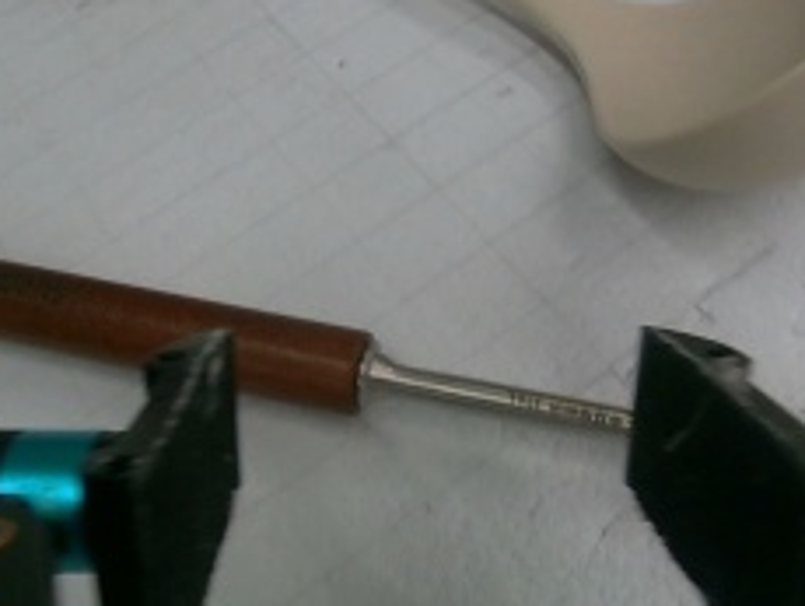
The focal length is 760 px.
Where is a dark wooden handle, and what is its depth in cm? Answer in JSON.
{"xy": [106, 320], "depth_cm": 16.0}
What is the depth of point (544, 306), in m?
0.165
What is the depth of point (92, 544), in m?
0.072
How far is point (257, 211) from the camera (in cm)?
18.6
